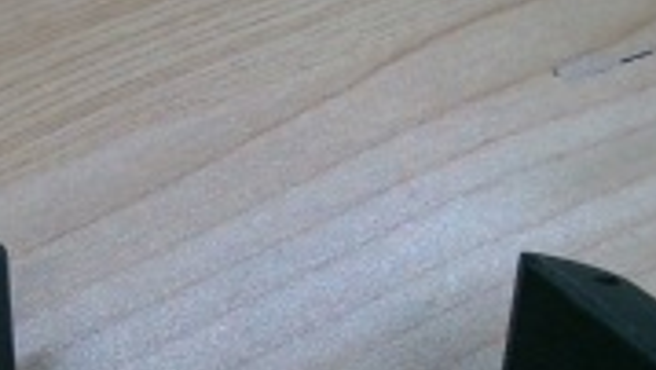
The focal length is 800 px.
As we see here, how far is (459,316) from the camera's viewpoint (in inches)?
4.68

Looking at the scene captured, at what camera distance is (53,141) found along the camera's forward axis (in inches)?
4.92

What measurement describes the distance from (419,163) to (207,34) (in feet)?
0.144

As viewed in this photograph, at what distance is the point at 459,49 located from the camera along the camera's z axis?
150 millimetres

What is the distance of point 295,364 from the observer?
0.362 feet

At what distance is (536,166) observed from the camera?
0.448 feet

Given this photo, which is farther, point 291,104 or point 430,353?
point 291,104

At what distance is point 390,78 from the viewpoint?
0.143 metres

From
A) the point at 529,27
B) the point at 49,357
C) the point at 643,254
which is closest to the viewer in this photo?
the point at 49,357

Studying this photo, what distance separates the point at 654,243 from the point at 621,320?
0.055 m

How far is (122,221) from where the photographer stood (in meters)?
0.119

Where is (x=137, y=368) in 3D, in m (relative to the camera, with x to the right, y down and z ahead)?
(-0.026, 0.025, 0.106)

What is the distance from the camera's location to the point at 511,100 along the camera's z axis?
5.67 inches

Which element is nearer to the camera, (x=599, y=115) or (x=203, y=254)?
(x=203, y=254)

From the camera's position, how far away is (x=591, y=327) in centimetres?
8.2

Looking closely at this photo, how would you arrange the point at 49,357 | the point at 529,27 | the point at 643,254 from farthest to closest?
1. the point at 529,27
2. the point at 643,254
3. the point at 49,357

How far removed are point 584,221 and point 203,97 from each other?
0.064 metres

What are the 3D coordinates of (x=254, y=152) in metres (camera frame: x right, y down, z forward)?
(-0.012, -0.005, 0.130)

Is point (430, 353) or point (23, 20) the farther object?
point (23, 20)

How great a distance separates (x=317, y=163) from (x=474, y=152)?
2.6cm

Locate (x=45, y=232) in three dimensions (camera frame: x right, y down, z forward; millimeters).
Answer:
(-43, 7, 116)

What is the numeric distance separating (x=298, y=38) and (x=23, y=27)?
0.049 m

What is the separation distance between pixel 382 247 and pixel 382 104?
0.028 meters
